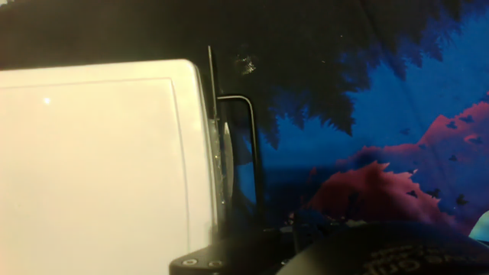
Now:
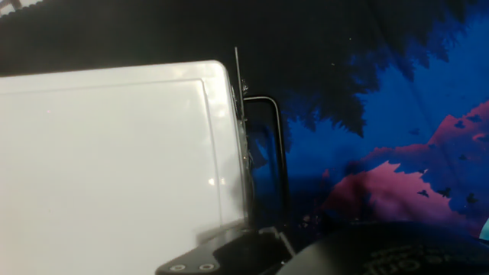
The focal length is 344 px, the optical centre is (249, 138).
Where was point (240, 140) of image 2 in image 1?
[210, 139]
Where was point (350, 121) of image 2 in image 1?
[339, 120]
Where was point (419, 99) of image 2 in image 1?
[410, 99]
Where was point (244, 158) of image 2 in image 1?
[216, 157]
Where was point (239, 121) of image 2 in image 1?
[211, 121]
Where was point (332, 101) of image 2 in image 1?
[321, 98]
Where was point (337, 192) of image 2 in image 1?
[323, 190]
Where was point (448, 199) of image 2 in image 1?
[438, 200]
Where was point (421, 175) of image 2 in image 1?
[410, 175]
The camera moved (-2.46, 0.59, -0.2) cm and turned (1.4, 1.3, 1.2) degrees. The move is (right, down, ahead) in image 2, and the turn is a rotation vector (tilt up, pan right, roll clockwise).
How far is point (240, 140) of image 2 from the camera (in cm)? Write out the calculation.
In image 1: (210, 139)
Lens distortion: small
With the camera's turn undone = (210, 139) rotated by (-1.4, -1.3, -1.2) degrees = (202, 148)
Shift in x = 202 − 240 = -38 px
Pixels from centre = 202 − 249 = -47 px
Depth = (focal length × move right − pixels from centre × move ahead) / shift = (344 × (-2.46) − (-47) × (-0.2)) / (-38) = (-846.24 − 9.4) / (-38) = -855.64 / (-38) = 22.5 cm
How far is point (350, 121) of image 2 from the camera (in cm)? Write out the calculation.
In image 1: (339, 120)
Lens distortion: small
With the camera's turn undone = (339, 120) rotated by (-1.4, -1.3, -1.2) degrees = (330, 127)
Shift in x = 330 − 350 = -20 px
Pixels from centre = 330 − 249 = 81 px
Depth = (focal length × move right − pixels from centre × move ahead) / shift = (344 × (-2.46) − 81 × (-0.2)) / (-20) = (-846.24 − (-16.2)) / (-20) = -830.04 / (-20) = 41.5 cm
